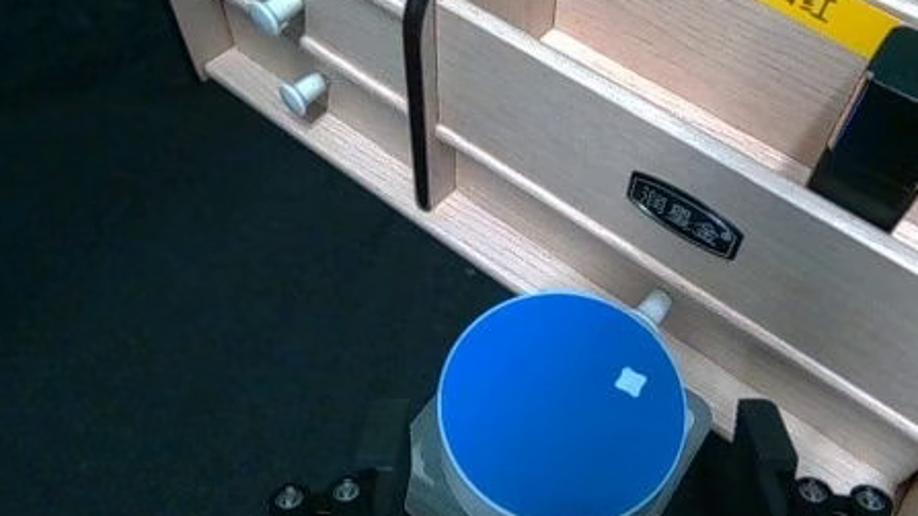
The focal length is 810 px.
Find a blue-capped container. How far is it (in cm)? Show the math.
Position in the image: (561, 403)
Edge pixels: (440, 439), (686, 406)
Size in pixels = sqrt((686 - 440)^2 + (439 - 406)^2) = 248 px
True size: about 5.2 cm
Depth = focal length * true size / size in pixels = 810 * 5.2 / 248 = 17.0 cm
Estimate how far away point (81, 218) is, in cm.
25.9
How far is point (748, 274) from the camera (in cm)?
19.0
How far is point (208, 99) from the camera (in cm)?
29.5
